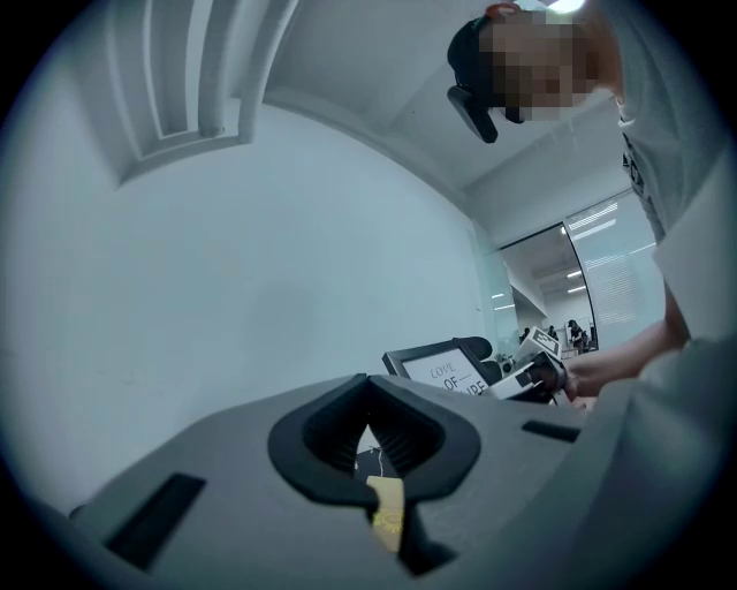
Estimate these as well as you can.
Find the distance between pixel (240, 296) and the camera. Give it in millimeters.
about 499 millimeters
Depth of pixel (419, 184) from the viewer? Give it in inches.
about 52.3 inches
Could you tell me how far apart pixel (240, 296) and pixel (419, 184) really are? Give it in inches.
about 60.3 inches
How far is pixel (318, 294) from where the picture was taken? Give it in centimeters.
about 64.9 centimeters
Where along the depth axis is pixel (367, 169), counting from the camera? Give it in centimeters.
about 100.8 centimeters
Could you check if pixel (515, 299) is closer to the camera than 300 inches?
yes
